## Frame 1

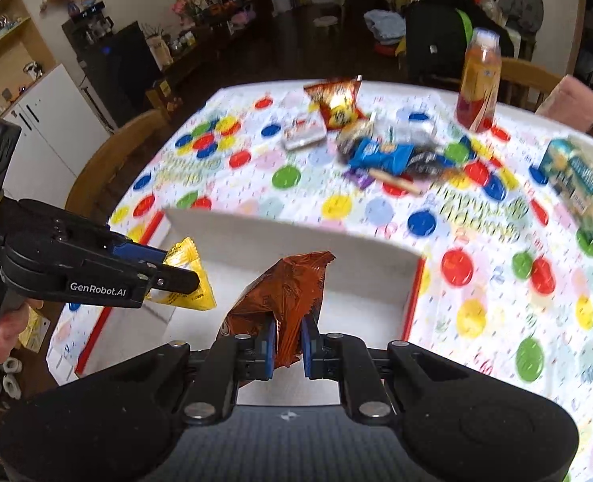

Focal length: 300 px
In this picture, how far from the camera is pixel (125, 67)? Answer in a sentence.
I'd estimate 171 cm.
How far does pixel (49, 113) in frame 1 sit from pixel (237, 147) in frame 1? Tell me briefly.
Around 174 cm.
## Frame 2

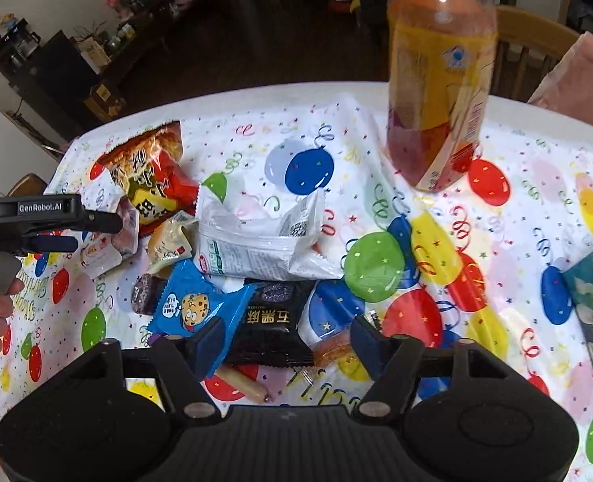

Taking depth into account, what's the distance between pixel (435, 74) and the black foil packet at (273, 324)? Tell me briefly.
Straight line: 17 cm.
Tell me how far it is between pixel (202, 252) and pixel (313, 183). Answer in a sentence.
I'd say 11 cm.
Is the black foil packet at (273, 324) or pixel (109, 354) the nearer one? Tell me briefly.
Pixel (109, 354).
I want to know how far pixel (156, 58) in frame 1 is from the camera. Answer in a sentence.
Pixel (156, 58) in frame 1 sits about 202 cm away.
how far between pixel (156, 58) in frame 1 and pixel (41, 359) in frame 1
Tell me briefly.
245 cm
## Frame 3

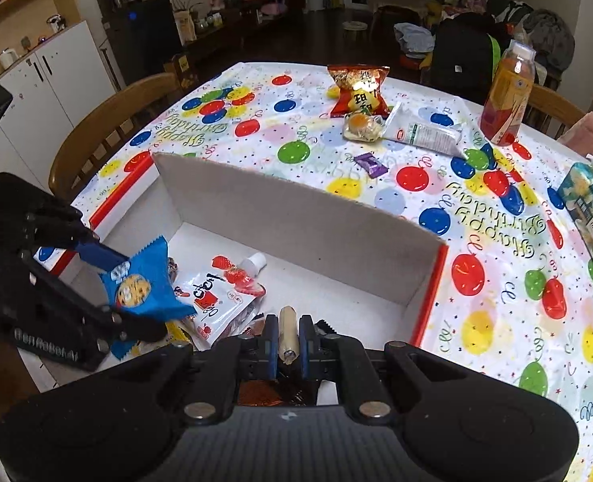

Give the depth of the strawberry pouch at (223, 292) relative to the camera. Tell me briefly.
About 26 cm.
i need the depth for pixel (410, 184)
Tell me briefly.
About 36 cm from the camera.
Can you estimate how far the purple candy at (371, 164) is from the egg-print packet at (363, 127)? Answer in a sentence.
The distance is about 6 cm.
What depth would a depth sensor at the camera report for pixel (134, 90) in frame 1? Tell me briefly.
189 cm from the camera.
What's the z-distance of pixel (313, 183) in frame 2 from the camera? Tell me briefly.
25 cm or so.
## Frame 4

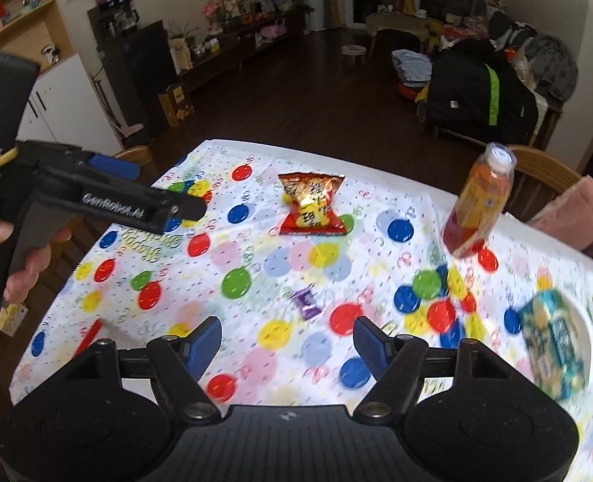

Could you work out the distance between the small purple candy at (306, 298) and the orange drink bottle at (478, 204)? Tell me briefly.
Best guess: 27 cm.
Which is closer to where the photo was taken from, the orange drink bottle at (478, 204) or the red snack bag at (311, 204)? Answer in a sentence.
The orange drink bottle is closer.
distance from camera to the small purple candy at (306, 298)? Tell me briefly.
Around 40 cm.
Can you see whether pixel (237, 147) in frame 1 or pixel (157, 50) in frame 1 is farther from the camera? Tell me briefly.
Pixel (157, 50) in frame 1, by depth.
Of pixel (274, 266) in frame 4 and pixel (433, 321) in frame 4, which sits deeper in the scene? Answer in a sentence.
Pixel (274, 266) in frame 4 is the more distant one.
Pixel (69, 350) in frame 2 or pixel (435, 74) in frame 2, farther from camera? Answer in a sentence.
Pixel (69, 350) in frame 2 is further away.
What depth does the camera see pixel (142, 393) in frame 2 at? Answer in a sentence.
It's about 21 cm away.
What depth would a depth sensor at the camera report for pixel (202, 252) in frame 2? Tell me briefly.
About 23 cm.
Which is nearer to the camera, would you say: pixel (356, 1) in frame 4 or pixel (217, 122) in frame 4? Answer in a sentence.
I'd say pixel (217, 122) in frame 4.
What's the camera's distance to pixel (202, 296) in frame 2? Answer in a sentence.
Its depth is about 20 cm.
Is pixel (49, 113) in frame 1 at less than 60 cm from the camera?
No.
